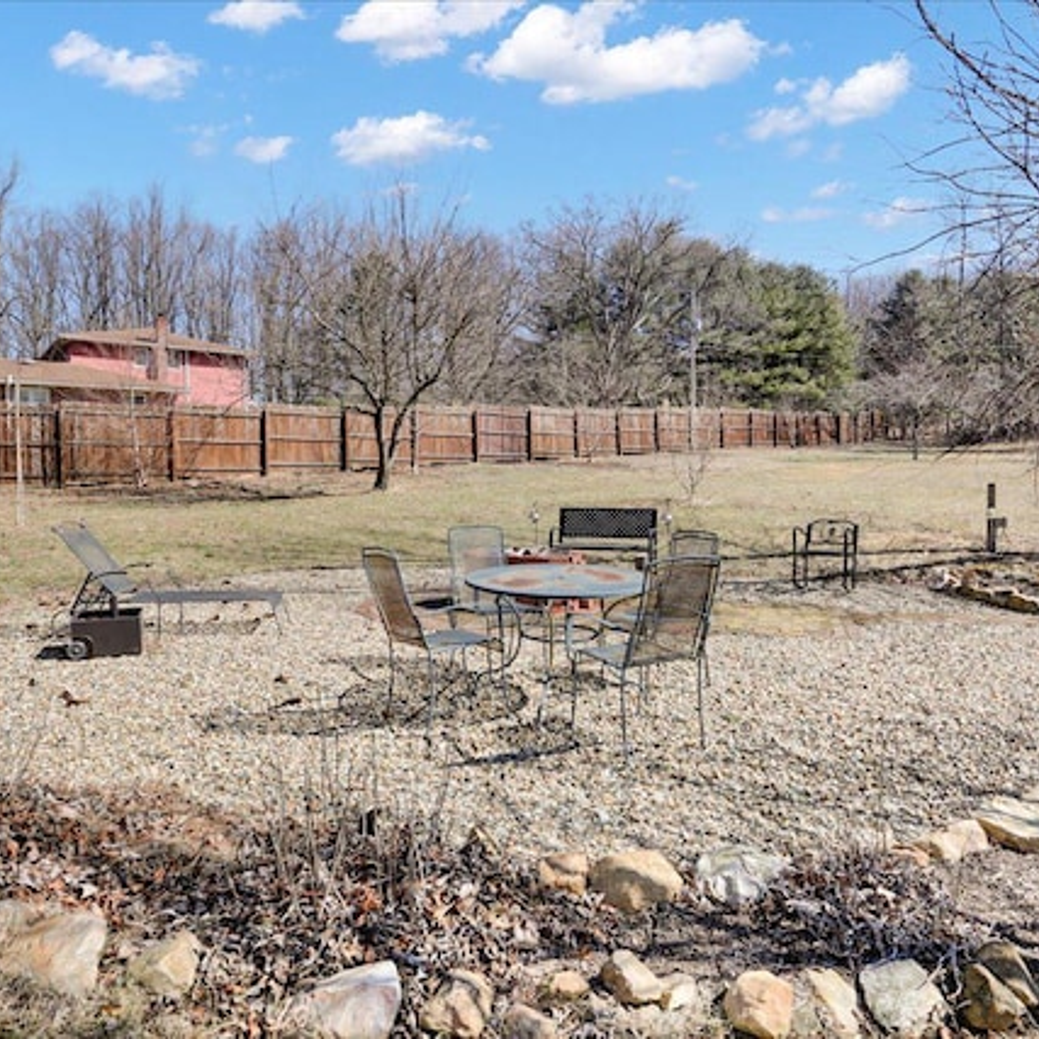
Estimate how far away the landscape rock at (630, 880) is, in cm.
291.3
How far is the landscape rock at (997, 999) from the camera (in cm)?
235.9
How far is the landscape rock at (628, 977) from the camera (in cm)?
240.6
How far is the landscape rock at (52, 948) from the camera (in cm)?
245.7
